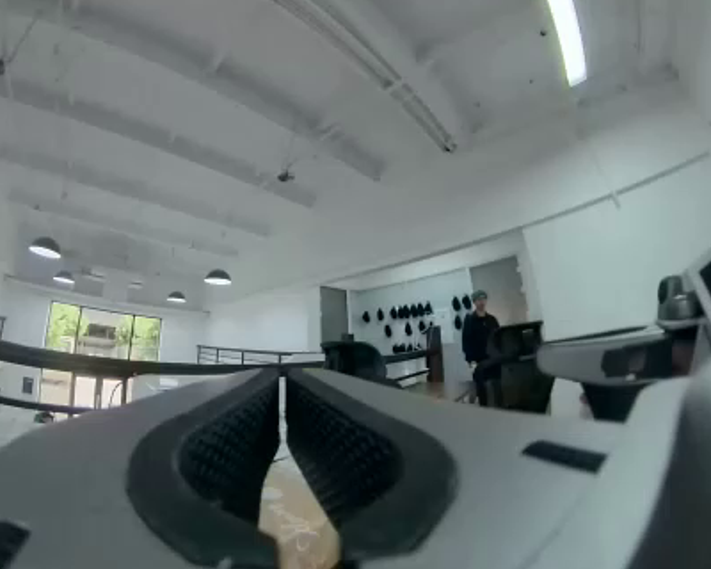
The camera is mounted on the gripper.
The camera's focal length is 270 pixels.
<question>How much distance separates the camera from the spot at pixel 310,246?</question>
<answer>5.008 m</answer>
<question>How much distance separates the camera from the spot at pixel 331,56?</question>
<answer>2.006 m</answer>
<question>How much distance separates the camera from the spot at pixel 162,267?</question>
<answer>5.929 m</answer>
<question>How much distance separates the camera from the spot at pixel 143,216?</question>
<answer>4.025 m</answer>
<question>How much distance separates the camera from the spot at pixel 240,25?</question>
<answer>1.499 m</answer>
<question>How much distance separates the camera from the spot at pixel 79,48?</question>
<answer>1.033 m</answer>
